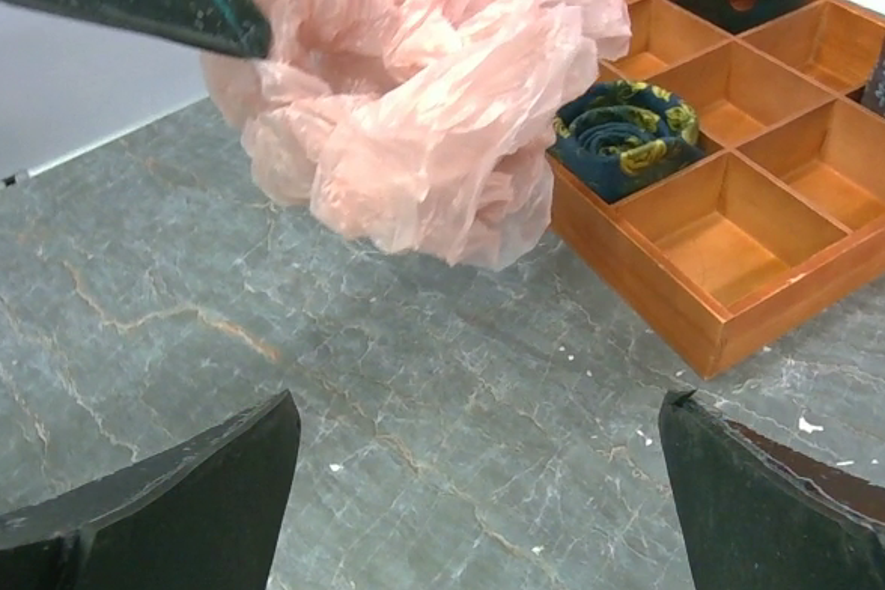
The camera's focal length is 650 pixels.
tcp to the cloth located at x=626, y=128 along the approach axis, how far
258 mm.
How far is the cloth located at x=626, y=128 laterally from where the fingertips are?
Right 86 mm.
